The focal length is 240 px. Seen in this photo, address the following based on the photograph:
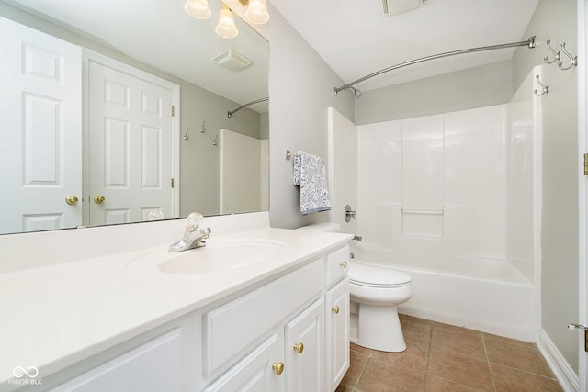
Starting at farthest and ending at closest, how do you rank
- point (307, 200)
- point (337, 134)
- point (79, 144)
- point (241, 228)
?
point (337, 134) > point (307, 200) > point (241, 228) > point (79, 144)

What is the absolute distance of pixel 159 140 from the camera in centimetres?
95

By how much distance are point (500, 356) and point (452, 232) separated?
3.55ft

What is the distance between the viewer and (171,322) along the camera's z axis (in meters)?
0.44

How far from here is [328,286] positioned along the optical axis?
1.02 meters

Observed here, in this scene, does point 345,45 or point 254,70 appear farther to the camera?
point 345,45

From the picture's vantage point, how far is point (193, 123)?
1.08 m

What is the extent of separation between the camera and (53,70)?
687mm

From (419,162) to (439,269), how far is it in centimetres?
108

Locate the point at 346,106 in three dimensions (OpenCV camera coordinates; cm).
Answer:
(58, -98, 258)

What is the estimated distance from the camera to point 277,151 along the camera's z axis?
151 cm

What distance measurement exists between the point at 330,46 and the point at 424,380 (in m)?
2.34

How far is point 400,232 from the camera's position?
2.53m

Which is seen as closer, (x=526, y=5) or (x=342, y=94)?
(x=526, y=5)

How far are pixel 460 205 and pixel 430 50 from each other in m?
1.41

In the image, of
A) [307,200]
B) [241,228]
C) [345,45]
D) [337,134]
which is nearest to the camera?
[241,228]

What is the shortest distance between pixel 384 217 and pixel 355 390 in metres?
1.72

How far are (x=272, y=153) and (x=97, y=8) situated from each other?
3.06 ft

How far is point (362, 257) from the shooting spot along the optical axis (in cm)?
262

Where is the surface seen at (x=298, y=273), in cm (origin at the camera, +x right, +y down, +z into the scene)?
(1, 26, 80)

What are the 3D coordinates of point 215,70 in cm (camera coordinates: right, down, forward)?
(-40, -64, 120)

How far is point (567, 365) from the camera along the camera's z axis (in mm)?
1193

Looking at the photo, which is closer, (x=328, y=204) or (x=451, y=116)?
(x=328, y=204)
